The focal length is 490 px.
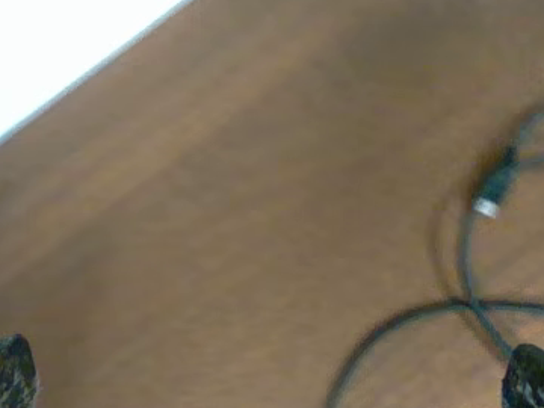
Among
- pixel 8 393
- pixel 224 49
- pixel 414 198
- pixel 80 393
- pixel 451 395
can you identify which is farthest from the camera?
pixel 224 49

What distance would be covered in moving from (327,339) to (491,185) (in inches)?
6.34

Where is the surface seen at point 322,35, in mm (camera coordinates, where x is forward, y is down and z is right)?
(430, -149, 45)

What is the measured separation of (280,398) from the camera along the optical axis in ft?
1.151

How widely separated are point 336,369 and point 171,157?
22.8 cm

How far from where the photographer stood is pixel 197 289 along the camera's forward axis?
395 mm

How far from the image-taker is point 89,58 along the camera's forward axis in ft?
1.613

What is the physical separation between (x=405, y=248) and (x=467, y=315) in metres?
0.061

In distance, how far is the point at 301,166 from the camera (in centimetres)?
39.9

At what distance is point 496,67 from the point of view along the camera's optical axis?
37.3 cm

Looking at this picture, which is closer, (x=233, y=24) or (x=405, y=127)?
(x=405, y=127)

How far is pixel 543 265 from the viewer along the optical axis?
1.062 ft

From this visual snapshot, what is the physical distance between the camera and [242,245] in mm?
395

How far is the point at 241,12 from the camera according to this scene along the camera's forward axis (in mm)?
465

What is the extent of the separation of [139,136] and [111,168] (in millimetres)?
40

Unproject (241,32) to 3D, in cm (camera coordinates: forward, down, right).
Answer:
(45.8, -16.1, -2.9)

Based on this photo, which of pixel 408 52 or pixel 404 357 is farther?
pixel 408 52

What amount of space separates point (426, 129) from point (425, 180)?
4.2 centimetres

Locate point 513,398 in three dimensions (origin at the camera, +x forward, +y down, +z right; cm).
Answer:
(9.5, 3.8, 4.7)

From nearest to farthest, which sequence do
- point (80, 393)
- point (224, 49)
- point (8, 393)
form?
1. point (8, 393)
2. point (80, 393)
3. point (224, 49)

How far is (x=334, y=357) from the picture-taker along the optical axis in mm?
348

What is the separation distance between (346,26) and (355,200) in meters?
0.160

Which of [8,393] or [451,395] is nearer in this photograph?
[8,393]
